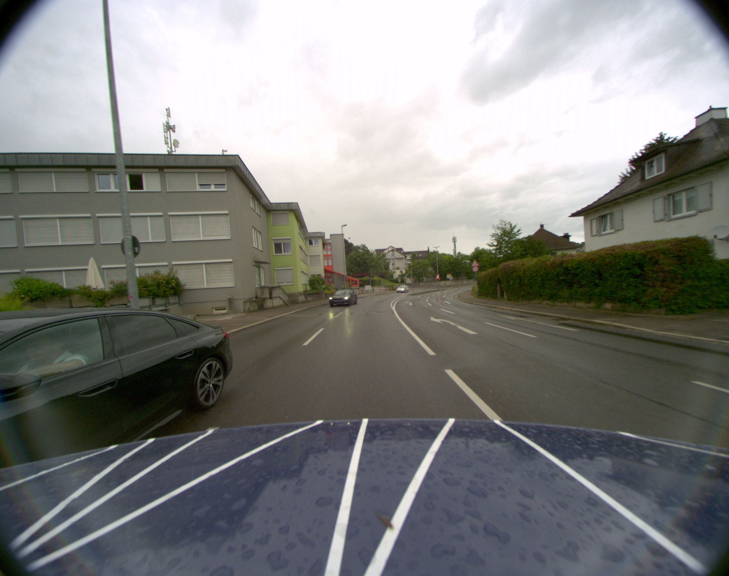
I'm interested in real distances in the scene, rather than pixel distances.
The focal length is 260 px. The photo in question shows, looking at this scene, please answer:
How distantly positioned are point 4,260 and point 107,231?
5787 millimetres

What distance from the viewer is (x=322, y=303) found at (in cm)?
2679

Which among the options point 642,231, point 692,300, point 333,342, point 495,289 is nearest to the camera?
point 333,342

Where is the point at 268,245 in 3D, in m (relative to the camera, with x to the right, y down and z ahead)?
(-9.96, -4.67, 26.24)

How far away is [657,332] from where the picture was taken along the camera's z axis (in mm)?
7445

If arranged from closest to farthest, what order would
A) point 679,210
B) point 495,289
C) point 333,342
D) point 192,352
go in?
1. point 192,352
2. point 333,342
3. point 679,210
4. point 495,289

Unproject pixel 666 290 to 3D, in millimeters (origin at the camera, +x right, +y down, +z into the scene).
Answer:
(10117, -11, 8622)

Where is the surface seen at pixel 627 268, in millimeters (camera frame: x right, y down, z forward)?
(9721, -829, 9495)

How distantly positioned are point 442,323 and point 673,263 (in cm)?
768

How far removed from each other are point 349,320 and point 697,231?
1761cm

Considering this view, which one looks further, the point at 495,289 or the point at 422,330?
the point at 495,289

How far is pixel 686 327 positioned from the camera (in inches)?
302

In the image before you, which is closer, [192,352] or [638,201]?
[192,352]

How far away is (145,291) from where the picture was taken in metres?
13.5

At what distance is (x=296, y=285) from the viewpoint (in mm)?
27550

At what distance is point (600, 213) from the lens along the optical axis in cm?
1802

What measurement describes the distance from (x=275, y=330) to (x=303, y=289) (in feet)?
68.3

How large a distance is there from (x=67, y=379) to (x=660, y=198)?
22.9 meters

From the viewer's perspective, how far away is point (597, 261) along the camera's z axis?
34.5 ft

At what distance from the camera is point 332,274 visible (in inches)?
1990

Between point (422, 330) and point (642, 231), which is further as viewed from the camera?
point (642, 231)

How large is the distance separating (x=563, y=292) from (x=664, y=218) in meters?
7.28

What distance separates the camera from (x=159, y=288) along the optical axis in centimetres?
1452
